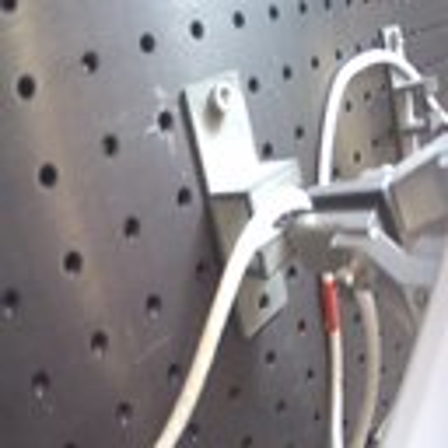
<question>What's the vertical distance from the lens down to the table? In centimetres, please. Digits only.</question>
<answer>12.8</answer>
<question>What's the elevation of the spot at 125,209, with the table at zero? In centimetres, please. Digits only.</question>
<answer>0.0</answer>
